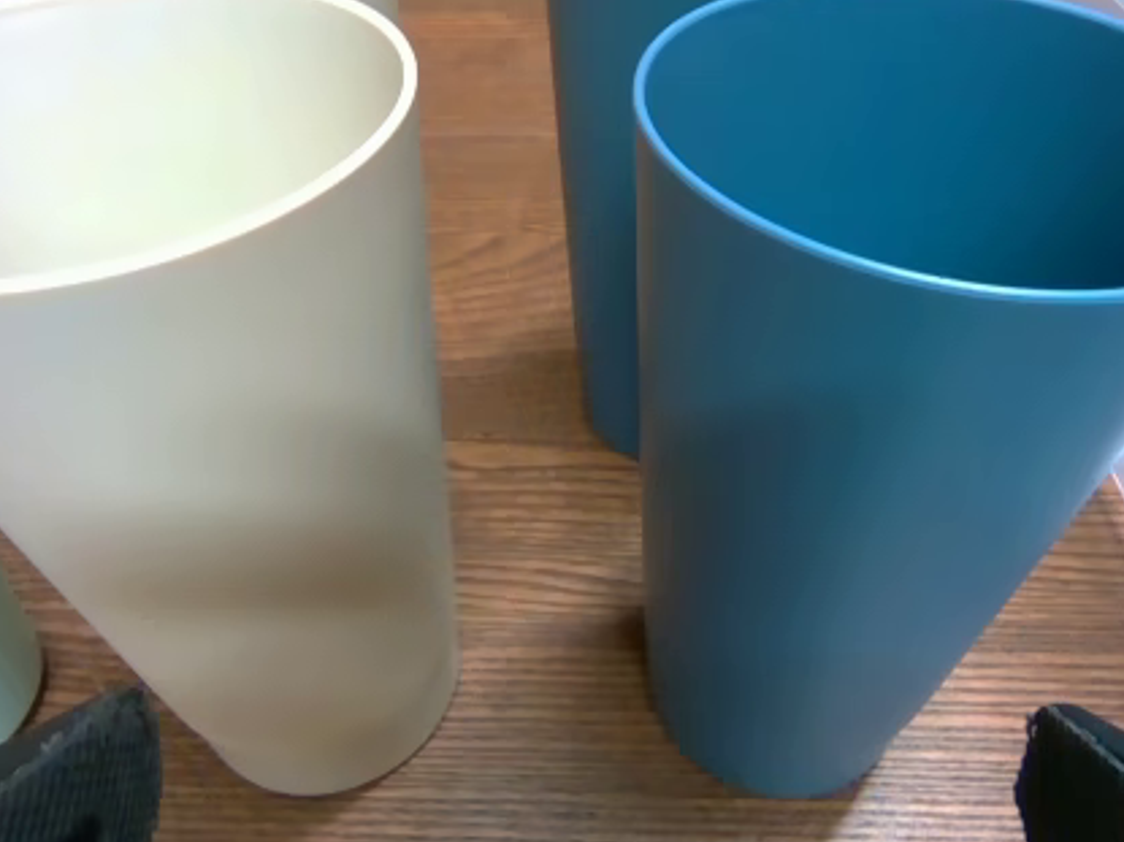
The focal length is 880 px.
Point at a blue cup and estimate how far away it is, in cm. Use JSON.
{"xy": [976, 201], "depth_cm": 16.9}
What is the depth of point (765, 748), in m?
0.198
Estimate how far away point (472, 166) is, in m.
0.426
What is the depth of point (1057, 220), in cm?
15.9
